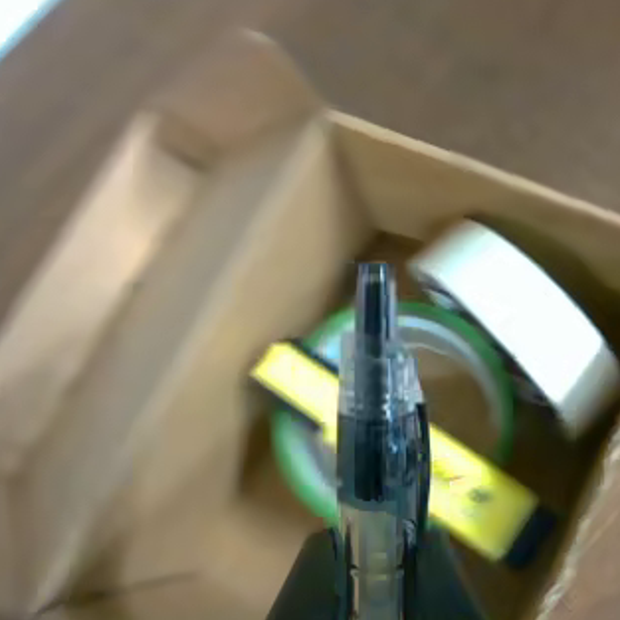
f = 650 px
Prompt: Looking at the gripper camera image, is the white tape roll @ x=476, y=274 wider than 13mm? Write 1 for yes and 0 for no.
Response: 1

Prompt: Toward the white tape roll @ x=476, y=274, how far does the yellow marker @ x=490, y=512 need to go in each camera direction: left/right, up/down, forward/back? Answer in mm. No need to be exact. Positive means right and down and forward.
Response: -5, -81, -4

